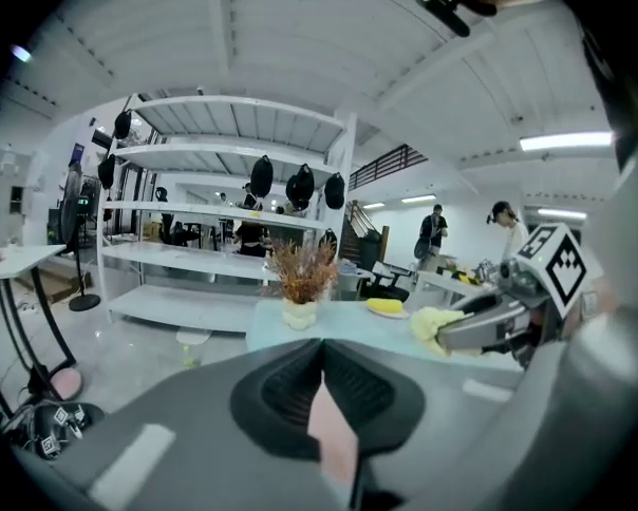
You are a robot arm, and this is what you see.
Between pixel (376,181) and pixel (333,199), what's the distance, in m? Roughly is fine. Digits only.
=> 4.22
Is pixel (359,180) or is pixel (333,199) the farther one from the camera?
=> pixel (359,180)
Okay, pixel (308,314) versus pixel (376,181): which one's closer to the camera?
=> pixel (308,314)
